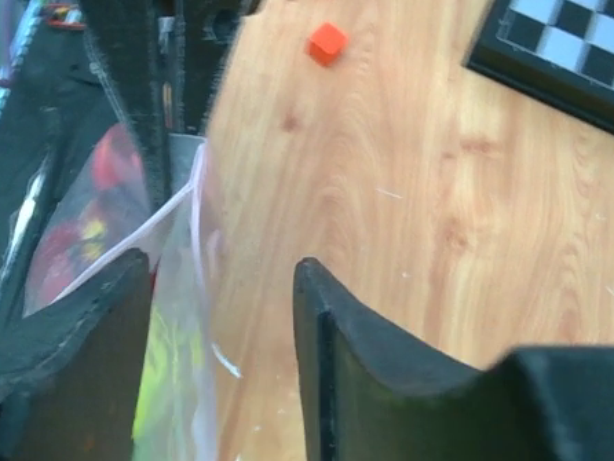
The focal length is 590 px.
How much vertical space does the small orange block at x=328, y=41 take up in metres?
0.024 m.
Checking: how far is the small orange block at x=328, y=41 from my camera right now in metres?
0.525 m.
